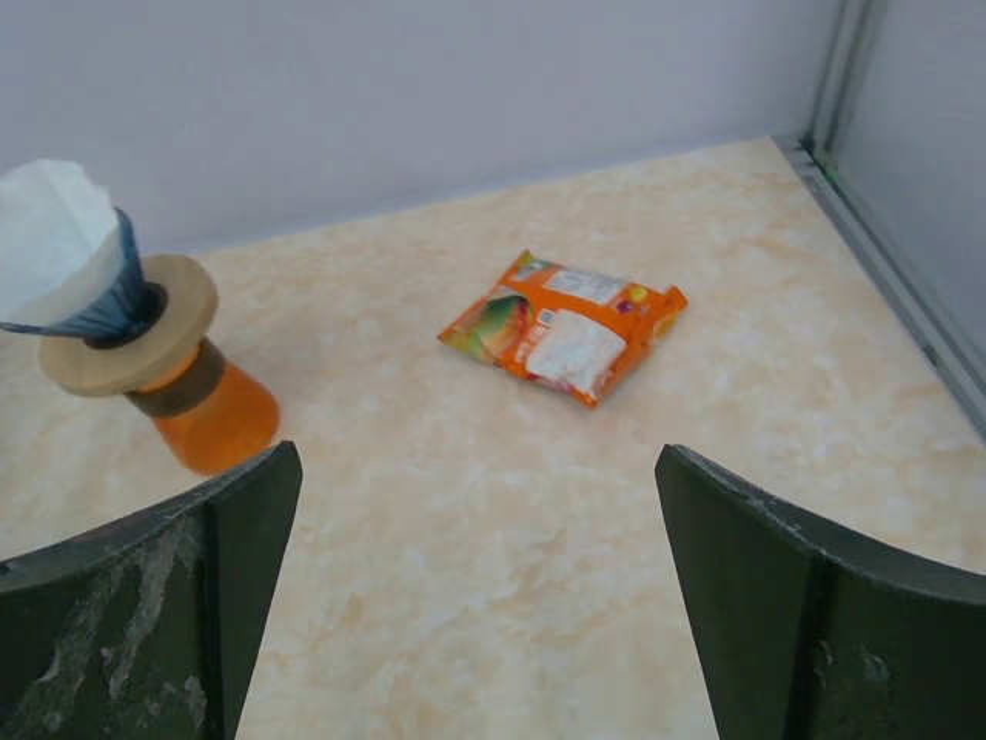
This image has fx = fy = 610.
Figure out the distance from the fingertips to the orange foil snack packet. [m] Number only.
0.328
